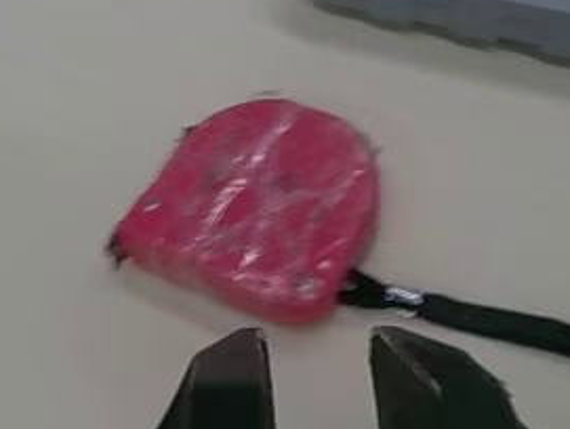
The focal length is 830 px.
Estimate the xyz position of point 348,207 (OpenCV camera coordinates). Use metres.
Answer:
(0.015, -0.002, 0.199)

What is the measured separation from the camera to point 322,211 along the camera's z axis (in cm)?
19.9

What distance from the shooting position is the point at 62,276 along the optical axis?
0.711 ft

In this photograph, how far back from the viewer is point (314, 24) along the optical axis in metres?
0.256

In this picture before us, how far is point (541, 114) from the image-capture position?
0.228 m

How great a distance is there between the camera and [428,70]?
0.241 m

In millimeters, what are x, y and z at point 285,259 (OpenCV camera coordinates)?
(0, 11, 193)

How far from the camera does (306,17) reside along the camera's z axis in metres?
0.258

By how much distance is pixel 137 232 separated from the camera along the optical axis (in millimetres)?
206

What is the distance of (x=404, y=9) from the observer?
24.9cm

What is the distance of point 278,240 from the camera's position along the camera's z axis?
19.5 cm

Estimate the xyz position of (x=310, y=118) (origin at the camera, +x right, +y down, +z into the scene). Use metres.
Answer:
(0.006, -0.024, 0.213)
